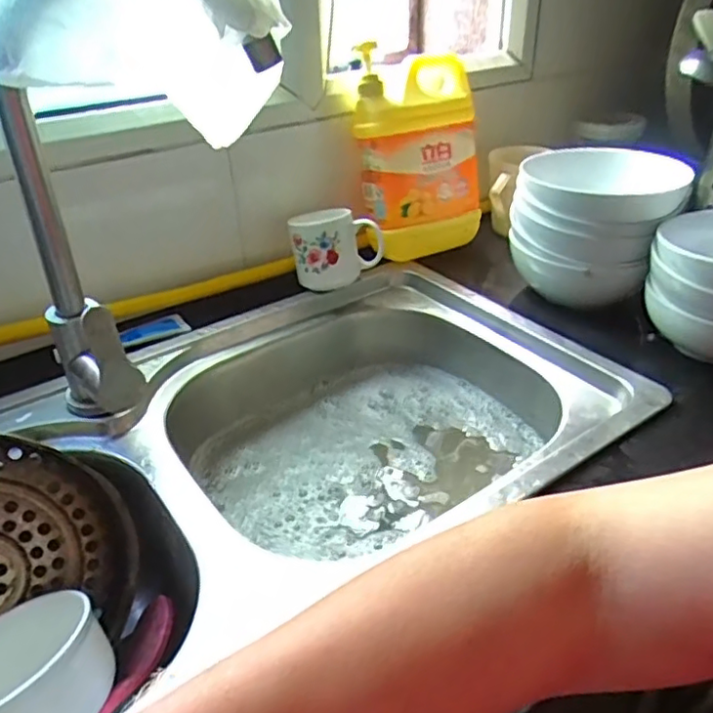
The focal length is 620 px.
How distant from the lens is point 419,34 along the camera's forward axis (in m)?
0.999

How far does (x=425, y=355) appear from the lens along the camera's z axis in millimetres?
722

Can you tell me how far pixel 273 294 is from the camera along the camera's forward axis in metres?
0.730

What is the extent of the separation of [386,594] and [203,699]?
0.074 metres

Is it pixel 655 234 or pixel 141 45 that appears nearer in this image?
pixel 141 45

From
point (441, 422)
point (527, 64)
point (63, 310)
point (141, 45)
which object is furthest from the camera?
point (527, 64)

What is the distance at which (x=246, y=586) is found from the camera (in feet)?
1.335

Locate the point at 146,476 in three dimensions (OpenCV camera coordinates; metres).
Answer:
(-0.171, 0.097, 0.506)

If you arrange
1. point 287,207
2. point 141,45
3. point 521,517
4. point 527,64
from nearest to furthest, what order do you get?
point 521,517 → point 141,45 → point 287,207 → point 527,64

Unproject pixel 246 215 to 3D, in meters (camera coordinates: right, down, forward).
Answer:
(-0.122, -0.157, 0.695)

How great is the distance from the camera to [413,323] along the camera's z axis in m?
0.715

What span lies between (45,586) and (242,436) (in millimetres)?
237

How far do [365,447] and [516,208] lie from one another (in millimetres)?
296

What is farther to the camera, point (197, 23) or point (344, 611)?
point (197, 23)

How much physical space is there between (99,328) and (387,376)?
35.4 centimetres

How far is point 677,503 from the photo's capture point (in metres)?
0.239

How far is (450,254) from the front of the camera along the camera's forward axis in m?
0.791

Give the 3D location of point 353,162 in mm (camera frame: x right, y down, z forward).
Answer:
(-4, -229, 738)

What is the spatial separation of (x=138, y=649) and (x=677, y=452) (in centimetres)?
45.4

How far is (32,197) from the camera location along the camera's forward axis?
0.452m

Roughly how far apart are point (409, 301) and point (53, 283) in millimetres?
382

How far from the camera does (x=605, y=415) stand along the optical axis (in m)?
0.550

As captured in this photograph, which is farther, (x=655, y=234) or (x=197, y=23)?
(x=655, y=234)
